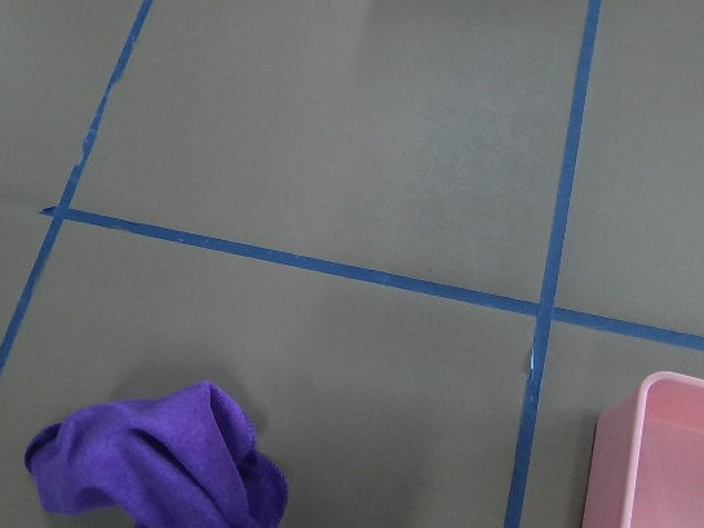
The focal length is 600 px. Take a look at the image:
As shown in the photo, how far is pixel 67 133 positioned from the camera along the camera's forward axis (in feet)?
1.739

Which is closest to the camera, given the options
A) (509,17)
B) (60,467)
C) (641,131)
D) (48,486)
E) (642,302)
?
(60,467)

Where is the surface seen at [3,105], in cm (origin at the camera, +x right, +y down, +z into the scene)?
(-32.4, -14.8, 54.7)

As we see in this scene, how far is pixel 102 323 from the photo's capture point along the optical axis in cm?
47.0

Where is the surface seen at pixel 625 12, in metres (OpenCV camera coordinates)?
(0.233, -0.214, 0.517)

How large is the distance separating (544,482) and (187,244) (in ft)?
1.053

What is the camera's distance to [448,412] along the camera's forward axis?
0.426 meters

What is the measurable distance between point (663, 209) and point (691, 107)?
94 millimetres

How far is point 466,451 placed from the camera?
0.417 m

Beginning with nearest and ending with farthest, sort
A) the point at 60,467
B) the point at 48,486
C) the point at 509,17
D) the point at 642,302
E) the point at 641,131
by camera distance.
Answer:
the point at 60,467 → the point at 48,486 → the point at 642,302 → the point at 641,131 → the point at 509,17

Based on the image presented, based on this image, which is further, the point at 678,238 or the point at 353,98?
the point at 353,98

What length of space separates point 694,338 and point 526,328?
4.51 inches

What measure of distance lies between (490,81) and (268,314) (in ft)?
0.880

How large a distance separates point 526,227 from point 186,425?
0.286m

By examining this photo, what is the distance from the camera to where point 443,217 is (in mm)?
473

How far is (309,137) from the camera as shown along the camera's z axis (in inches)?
19.94

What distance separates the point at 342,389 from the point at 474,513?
4.81 inches

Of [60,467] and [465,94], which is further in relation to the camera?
[465,94]

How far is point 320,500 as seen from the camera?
41.5 cm

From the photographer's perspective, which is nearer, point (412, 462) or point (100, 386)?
point (412, 462)

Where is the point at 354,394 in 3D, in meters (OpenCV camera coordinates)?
(0.002, 0.095, 0.436)

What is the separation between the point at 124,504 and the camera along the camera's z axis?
0.344 m

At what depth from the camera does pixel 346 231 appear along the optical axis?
0.476 meters
